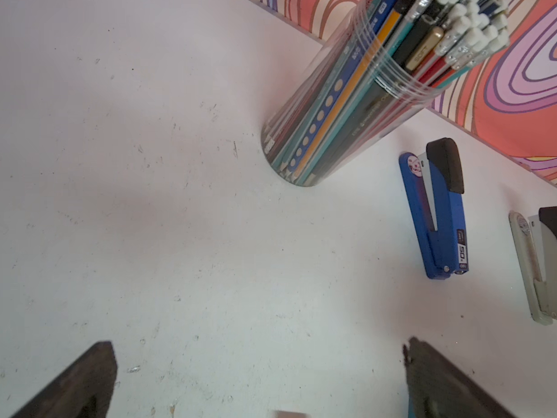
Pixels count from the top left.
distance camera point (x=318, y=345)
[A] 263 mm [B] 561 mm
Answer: [A] 263 mm
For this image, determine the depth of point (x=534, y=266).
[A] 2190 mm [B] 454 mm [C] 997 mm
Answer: [B] 454 mm
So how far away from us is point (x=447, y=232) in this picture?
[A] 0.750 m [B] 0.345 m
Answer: [B] 0.345 m
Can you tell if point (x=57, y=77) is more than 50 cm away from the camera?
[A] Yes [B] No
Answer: [B] No
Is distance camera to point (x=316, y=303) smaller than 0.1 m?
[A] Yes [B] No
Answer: [B] No
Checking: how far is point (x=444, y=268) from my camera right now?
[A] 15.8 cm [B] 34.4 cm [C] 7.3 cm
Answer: [B] 34.4 cm
